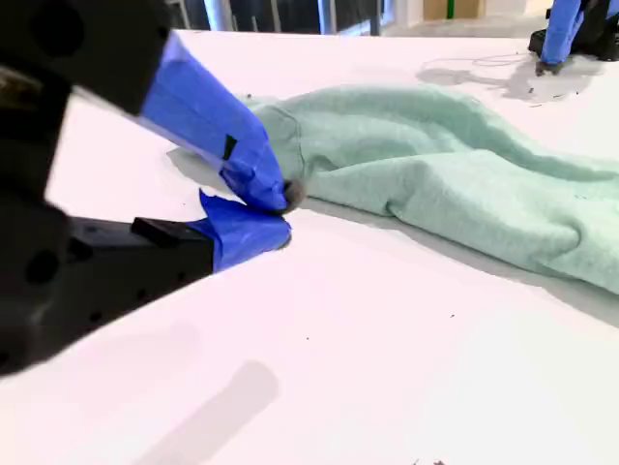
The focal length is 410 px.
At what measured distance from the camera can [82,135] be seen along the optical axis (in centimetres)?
34.5

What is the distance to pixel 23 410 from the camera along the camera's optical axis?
133 millimetres

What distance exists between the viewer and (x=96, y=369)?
14.4cm

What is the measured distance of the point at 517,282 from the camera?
16.6 centimetres

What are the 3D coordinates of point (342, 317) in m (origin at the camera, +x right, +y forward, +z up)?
(0.004, 0.157, -0.039)

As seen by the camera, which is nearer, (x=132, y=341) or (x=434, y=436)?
(x=434, y=436)

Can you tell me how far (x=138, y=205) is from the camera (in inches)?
9.42

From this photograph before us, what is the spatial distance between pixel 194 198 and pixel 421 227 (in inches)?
5.18

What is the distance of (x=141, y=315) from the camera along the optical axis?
0.542 feet

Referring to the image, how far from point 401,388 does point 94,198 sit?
214 mm

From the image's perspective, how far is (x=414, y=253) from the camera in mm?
186

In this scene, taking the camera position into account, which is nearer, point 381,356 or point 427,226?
point 381,356

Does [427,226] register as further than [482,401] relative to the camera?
Yes

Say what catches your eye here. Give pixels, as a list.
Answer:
- shirt (464,164)

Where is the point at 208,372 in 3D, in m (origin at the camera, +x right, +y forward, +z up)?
(-0.041, 0.140, -0.055)

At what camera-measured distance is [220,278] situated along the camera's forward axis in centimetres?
18.2
